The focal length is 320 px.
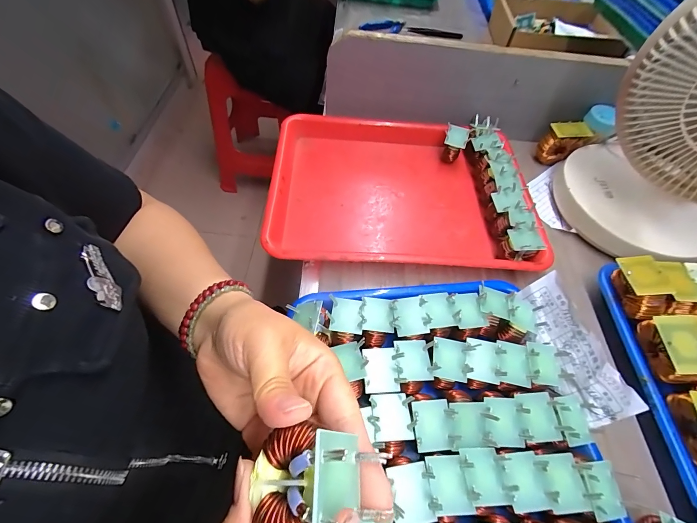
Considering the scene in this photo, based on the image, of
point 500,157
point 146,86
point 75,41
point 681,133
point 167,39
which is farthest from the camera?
point 167,39

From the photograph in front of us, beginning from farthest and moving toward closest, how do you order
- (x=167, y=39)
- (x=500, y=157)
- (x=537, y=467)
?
(x=167, y=39)
(x=500, y=157)
(x=537, y=467)

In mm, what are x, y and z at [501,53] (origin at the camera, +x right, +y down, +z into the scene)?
(196, -266, 406)

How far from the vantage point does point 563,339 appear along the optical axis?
0.947ft

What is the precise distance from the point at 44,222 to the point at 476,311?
1.049ft

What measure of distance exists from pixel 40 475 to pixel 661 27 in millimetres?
534

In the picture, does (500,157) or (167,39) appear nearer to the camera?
(500,157)

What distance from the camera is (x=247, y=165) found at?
120.4 cm

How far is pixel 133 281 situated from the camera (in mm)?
196

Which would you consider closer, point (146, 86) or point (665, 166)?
point (665, 166)

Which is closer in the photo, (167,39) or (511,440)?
(511,440)

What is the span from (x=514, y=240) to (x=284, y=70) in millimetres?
823

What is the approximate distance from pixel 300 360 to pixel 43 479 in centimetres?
12.2

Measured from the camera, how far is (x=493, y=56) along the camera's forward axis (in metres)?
0.402

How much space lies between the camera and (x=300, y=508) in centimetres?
11.1

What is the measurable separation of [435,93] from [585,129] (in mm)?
214

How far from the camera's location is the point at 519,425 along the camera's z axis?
0.834ft

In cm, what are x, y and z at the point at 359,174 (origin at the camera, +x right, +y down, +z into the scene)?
(1.7, -12.6, 46.0)

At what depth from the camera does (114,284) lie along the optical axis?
0.606ft

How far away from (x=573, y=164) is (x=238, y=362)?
1.582 ft

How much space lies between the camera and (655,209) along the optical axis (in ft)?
1.297

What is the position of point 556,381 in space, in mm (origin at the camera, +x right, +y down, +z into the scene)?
(180, 104, 274)

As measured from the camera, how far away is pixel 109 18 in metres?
1.138
